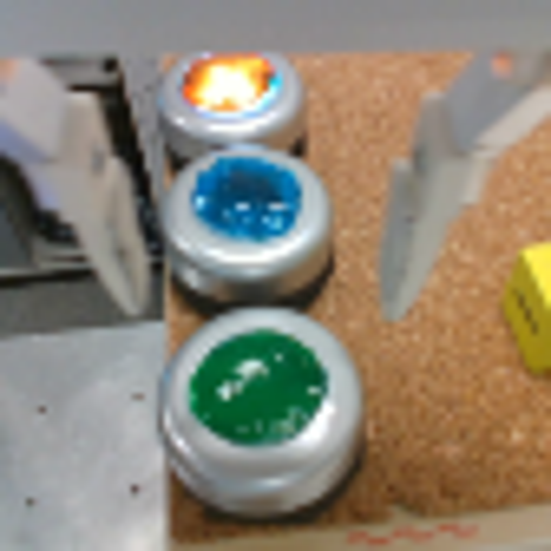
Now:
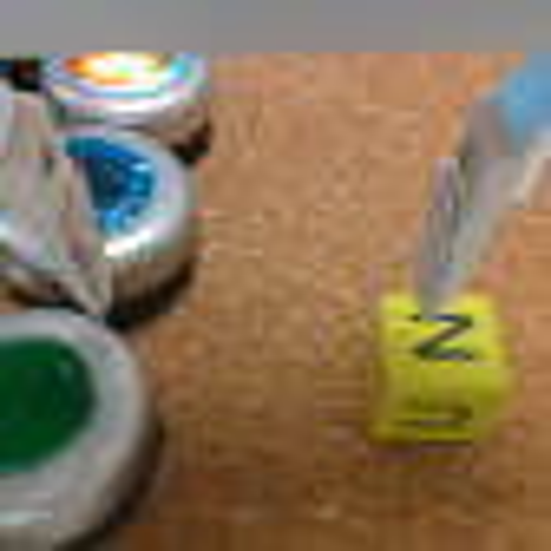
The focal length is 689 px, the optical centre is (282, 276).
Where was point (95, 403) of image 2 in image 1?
[326, 376]
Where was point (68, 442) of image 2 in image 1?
[317, 410]
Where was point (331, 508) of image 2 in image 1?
[518, 432]
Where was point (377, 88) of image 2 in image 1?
[432, 71]
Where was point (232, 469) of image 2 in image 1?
[424, 416]
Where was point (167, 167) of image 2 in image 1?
[303, 172]
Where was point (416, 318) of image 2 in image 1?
out of view
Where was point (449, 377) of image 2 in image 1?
out of view
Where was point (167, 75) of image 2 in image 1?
[273, 92]
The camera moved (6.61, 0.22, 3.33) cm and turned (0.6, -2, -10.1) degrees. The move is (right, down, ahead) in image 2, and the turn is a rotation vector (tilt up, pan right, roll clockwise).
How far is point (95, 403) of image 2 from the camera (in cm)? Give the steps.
Match in image 1: (326, 376)
Lens distortion: small
Corrected for the turn = (326, 376) rotated by (-0.6, 2, 10.1) degrees = (331, 392)
Parallax in x = 331 - 95 = 236 px
Pixels from centre = 331 - 282 = 49 px
Depth = (focal length * move right - pixels from centre * move ahead) / parallax = (689 * 6.61 - 49 * 3.33) / 236 = (4554.29 - 163.17) / 236 = 4391.12 / 236 = 18.6 cm
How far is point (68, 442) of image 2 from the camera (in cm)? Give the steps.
Match in image 1: (317, 410)
Lens distortion: small
Corrected for the turn = (317, 410) rotated by (-0.6, 2, 10.1) degrees = (316, 424)
Parallax in x = 316 - 68 = 248 px
Pixels from centre = 316 - 282 = 34 px
Depth = (focal length * move right - pixels from centre * move ahead) / parallax = (689 * 6.61 - 34 * 3.33) / 248 = (4554.29 - 113.22) / 248 = 4441.07 / 248 = 17.9 cm
